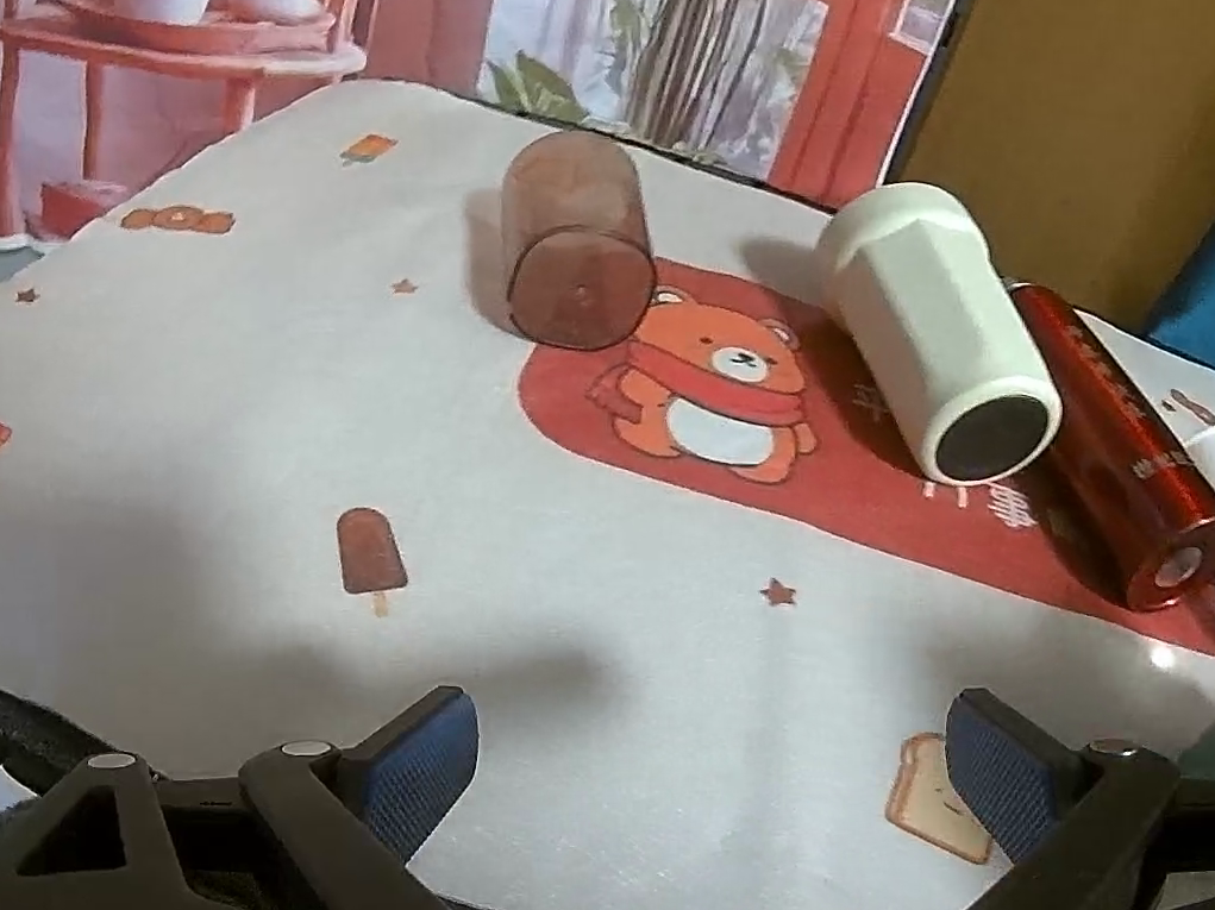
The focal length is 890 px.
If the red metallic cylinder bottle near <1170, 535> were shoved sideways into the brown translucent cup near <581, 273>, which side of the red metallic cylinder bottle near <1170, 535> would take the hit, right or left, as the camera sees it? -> Left.
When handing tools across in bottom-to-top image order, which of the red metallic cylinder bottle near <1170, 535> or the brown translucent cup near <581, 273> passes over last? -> The brown translucent cup.
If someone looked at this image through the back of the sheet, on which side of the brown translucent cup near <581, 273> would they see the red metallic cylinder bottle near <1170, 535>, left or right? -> Left.
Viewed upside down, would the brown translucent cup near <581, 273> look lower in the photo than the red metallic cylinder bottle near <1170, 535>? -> Yes.
